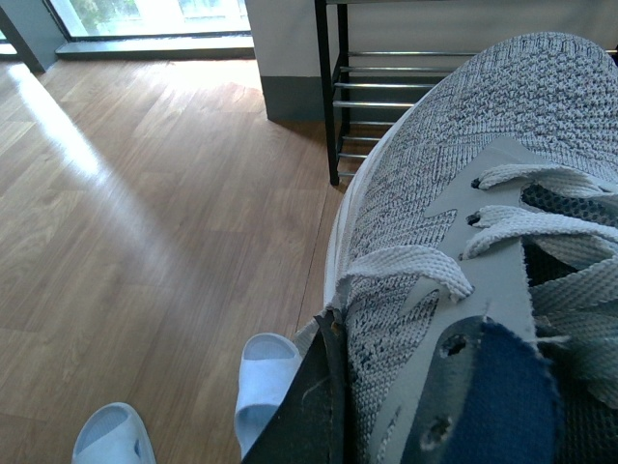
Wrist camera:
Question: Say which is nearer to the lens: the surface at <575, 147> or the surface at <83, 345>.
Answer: The surface at <575, 147>

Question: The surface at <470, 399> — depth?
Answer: 5 centimeters

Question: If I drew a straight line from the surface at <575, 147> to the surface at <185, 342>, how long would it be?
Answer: 62 centimeters

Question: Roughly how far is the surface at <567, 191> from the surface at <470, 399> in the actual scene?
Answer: 6 centimeters

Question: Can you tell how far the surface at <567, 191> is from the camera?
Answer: 9 centimeters

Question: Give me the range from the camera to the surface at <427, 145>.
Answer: 12 centimeters

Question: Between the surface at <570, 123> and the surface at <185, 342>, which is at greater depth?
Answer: The surface at <185, 342>

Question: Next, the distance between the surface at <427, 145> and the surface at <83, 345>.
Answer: 71 centimeters

